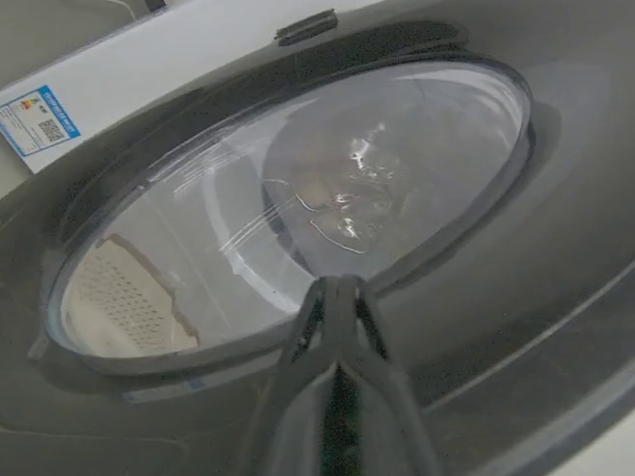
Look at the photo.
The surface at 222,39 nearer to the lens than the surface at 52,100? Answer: yes
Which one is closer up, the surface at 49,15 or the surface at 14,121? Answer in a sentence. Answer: The surface at 14,121 is nearer.
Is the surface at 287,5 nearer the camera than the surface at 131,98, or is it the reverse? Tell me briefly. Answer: The surface at 287,5, by the look of it.
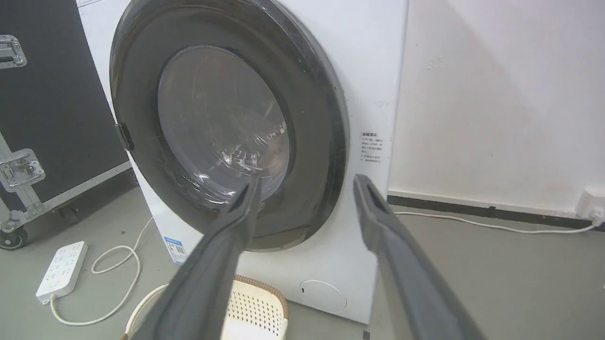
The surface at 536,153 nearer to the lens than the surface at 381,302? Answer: no
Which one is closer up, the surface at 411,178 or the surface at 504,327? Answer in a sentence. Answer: The surface at 504,327 is nearer.
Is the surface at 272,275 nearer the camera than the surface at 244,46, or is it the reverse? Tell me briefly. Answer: The surface at 244,46, by the look of it.
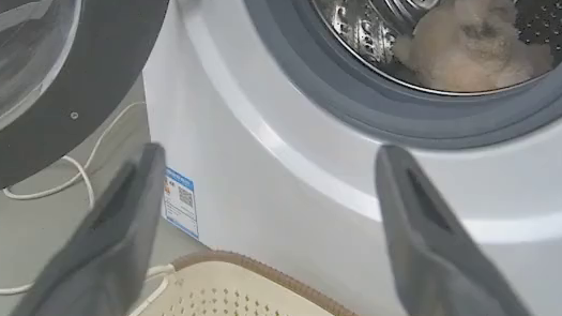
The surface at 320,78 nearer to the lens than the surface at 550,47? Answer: yes
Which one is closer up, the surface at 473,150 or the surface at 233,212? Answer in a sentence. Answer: The surface at 473,150 is nearer.
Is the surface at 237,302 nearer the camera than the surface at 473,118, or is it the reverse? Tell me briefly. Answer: The surface at 473,118, by the look of it.
